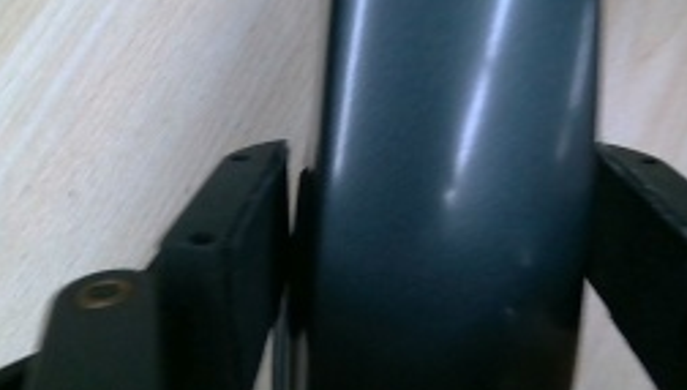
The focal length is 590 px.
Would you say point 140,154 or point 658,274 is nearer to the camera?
point 658,274

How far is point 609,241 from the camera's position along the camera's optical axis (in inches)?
3.36

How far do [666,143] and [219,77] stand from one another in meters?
0.123

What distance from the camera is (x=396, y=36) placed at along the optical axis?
3.12 inches

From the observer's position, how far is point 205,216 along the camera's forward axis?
0.078 metres

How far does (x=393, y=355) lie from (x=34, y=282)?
101 mm

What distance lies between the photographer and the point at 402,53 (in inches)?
3.12

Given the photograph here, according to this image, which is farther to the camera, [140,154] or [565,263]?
[140,154]

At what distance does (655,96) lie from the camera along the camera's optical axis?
0.525ft

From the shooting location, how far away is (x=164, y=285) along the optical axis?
7.3 cm

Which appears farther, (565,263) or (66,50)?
(66,50)

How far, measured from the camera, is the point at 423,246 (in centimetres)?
7.8

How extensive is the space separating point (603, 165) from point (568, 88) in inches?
0.58

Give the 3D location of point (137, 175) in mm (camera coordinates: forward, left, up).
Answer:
(149, 49, 5)

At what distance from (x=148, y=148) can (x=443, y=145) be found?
0.312ft

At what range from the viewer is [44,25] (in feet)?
0.511

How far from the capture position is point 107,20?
0.157 meters

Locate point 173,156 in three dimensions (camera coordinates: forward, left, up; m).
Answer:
(0.150, 0.041, 0.009)

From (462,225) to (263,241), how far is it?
28 mm

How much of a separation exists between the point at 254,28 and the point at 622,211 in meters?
0.110

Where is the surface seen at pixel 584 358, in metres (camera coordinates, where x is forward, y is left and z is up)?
(0.145, -0.061, -0.042)
